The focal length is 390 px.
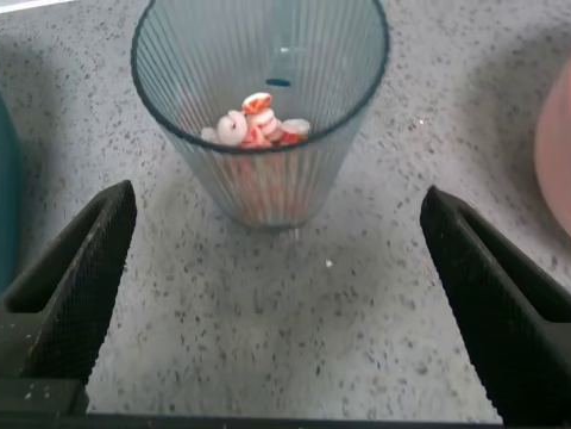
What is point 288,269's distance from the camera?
0.204 m

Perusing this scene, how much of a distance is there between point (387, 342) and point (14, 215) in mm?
208

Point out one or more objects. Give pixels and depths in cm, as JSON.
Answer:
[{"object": "solid", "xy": [257, 123], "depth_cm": 20.3}, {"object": "speckled grey tabletop", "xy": [226, 346], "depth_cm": 19.2}]

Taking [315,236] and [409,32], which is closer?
[315,236]

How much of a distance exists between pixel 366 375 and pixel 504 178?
0.130 metres

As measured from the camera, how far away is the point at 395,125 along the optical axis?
23.2 centimetres

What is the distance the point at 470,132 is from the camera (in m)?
0.231

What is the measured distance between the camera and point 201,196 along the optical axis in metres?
0.216

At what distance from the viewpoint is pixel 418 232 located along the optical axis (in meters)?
0.211

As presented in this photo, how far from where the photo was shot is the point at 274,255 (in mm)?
206

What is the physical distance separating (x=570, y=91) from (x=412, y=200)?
82 mm

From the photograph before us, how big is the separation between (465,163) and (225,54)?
0.475 ft

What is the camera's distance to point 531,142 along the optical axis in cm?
22.9

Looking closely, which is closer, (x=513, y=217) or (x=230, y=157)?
(x=230, y=157)

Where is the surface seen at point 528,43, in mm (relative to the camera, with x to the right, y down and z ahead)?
(148, -105, 251)

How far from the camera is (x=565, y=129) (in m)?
0.159

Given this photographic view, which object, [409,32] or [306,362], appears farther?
[409,32]

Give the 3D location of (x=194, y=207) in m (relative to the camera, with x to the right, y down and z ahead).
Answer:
(-0.052, -0.004, 0.213)
